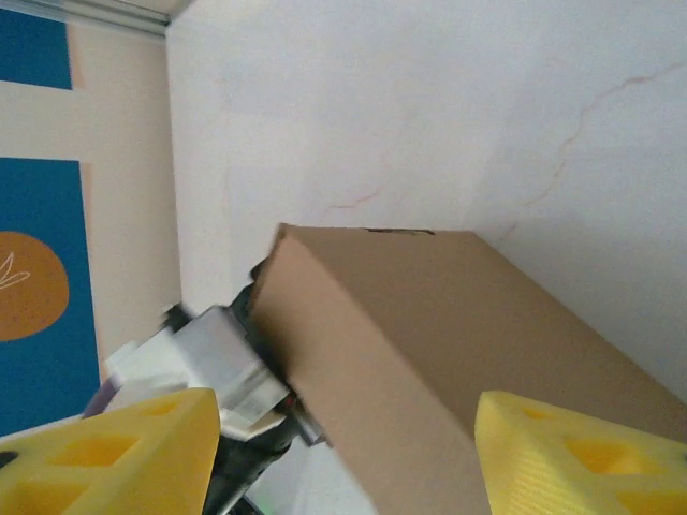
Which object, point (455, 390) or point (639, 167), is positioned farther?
point (639, 167)

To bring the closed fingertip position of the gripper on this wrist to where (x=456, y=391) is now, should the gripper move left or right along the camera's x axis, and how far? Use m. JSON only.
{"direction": "right", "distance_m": 0.037}

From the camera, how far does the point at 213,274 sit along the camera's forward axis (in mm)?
625

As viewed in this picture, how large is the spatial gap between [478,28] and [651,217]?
15.7 centimetres

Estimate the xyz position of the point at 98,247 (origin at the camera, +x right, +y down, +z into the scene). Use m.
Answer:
(-0.401, -0.017, 0.690)

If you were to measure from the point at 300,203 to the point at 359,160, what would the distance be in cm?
9.8

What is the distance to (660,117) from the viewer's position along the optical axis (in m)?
0.203

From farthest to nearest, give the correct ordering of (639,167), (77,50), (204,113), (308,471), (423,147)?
(77,50) > (204,113) > (308,471) > (423,147) > (639,167)

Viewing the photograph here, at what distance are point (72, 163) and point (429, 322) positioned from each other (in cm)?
69.5

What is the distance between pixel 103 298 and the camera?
2.298 feet

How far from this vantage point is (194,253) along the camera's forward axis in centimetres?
67.0

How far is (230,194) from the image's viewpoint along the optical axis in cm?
55.8

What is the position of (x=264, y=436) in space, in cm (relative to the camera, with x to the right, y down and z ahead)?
(-4.3, 10.0, 23.6)

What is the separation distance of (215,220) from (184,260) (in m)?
0.150

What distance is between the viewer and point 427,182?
31.2 cm

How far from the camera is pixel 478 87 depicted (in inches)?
10.80

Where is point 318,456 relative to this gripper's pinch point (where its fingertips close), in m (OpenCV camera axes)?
(-0.026, 0.183, 0.362)

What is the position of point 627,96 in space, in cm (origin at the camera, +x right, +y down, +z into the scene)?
(14.6, -8.2, 21.2)

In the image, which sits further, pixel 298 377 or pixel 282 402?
pixel 282 402

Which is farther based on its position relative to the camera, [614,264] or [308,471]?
[308,471]

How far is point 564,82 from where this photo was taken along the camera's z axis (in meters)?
0.235

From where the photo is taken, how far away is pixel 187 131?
0.651 meters

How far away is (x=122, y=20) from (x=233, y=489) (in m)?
0.729

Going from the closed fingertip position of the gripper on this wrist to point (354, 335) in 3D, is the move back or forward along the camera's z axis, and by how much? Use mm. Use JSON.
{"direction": "forward", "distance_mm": 65}

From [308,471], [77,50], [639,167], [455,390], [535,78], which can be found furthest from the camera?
[77,50]

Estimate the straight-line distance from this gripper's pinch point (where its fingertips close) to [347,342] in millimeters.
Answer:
68

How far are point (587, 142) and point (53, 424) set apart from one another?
81.1cm
